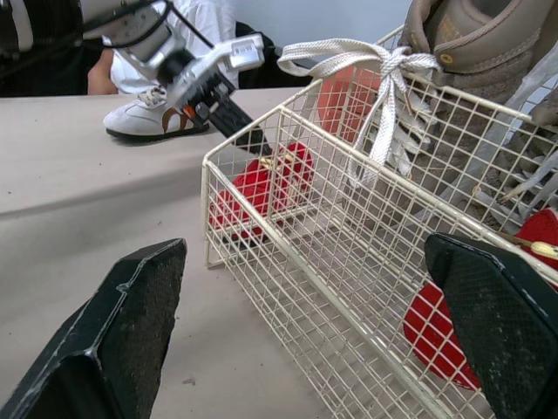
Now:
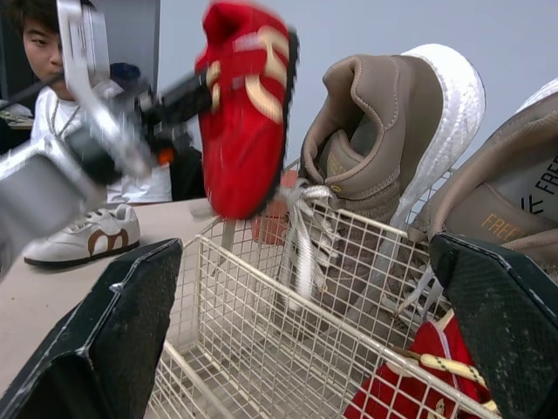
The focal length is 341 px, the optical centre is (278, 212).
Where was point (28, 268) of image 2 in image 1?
[110, 139]
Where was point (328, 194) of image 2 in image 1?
[434, 64]
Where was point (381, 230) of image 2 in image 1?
[494, 112]
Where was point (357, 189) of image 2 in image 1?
[474, 59]
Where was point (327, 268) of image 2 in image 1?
[416, 155]
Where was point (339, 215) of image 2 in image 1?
[443, 93]
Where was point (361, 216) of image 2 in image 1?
[471, 94]
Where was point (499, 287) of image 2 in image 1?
on the gripper
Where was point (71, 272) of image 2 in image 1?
[148, 147]
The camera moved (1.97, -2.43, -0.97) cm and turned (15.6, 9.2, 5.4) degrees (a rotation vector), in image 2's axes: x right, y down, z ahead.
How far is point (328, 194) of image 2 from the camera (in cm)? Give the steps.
Same point in image 1: (434, 64)
Lens distortion: small
Without the rotation = (434, 64) rotated by (-15.6, -9.2, -5.4) degrees = (354, 160)
Shift in y = 160 - 194 = -34 px
Pixels from centre = 160 - 212 = -52 px
Depth = (focal length * move down - pixels from centre * move ahead) / shift = (341 * (-2.43) - (-52) * (-0.97)) / (-34) = (-828.63 - 50.44) / (-34) = -879.07 / (-34) = 25.9 cm
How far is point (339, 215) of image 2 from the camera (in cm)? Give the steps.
Same point in image 1: (443, 93)
Lens distortion: small
Without the rotation = (443, 93) rotated by (-15.6, -9.2, -5.4) degrees = (366, 183)
Shift in y = 183 - 215 = -32 px
Pixels from centre = 183 - 212 = -29 px
Depth = (focal length * move down - pixels from centre * move ahead) / shift = (341 * (-2.43) - (-29) * (-0.97)) / (-32) = (-828.63 - 28.13) / (-32) = -856.76 / (-32) = 26.8 cm
